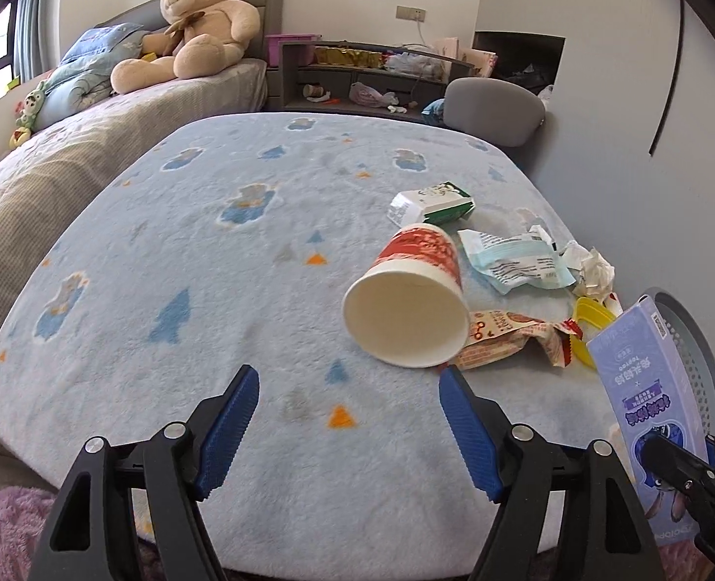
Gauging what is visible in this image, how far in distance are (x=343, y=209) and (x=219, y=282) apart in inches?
5.74

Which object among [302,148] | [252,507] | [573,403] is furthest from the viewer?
[302,148]

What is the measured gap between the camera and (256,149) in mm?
398

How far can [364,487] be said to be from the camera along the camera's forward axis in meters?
0.133

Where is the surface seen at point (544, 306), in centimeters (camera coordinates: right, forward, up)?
(17.1, 23.7, -1.3)

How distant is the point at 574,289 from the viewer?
25.0 centimetres

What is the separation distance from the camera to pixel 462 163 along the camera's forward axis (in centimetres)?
43.7

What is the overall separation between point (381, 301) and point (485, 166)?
0.414 meters

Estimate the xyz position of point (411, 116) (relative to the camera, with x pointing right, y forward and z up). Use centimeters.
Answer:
(23.2, 111.8, 74.5)

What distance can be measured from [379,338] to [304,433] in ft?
0.229

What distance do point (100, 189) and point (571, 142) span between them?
1207 mm

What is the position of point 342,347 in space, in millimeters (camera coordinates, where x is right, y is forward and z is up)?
(-10, 191, -37)

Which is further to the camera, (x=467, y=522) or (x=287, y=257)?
(x=287, y=257)

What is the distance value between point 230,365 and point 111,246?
212 mm

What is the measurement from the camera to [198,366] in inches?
6.62

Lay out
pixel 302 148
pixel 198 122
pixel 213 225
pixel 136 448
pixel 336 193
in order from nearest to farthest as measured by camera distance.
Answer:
pixel 136 448, pixel 213 225, pixel 336 193, pixel 302 148, pixel 198 122

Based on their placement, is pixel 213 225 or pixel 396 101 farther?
pixel 396 101

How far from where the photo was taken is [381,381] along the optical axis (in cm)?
17.8

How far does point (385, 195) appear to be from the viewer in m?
0.329

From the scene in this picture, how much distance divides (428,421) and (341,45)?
5.991 ft

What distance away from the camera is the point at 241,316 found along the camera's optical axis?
199 millimetres

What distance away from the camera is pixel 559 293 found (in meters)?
0.252

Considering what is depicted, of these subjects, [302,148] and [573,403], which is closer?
[573,403]
